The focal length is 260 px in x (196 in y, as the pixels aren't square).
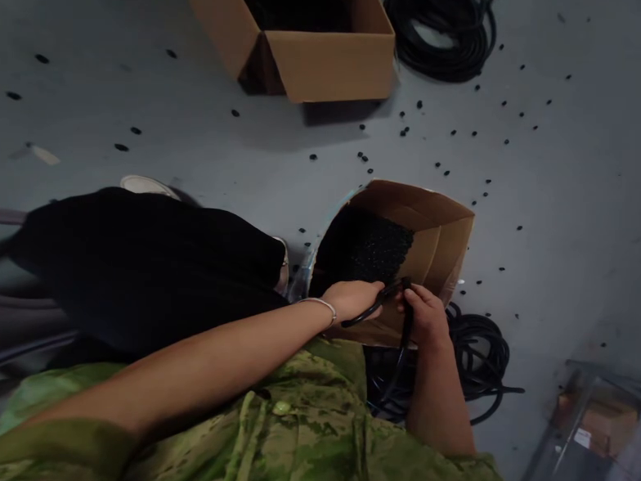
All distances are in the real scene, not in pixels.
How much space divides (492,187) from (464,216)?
59.9cm

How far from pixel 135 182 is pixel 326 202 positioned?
1.462 feet

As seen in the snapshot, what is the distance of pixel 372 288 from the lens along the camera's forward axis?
375 mm

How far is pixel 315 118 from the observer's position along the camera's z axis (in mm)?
870

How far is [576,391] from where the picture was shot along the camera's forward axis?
0.915 metres

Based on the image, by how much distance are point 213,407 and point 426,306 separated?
30.2 centimetres

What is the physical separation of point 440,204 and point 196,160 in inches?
26.21

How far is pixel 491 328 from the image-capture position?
0.851 meters

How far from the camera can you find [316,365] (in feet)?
0.933

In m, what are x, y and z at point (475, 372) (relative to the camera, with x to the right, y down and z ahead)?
(0.584, 0.671, 0.829)

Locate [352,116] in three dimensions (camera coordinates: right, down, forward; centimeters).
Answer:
(11.3, -52.3, 89.2)

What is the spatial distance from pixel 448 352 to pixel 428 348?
0.031m

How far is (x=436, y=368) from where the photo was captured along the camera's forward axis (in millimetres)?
319

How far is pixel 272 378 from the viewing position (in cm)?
26.4

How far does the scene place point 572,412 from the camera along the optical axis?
82.5 centimetres

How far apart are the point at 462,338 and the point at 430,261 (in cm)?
45.2

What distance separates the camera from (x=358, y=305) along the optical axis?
337 millimetres

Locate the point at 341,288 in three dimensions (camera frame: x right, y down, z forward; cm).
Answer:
(3.1, 9.4, 37.2)
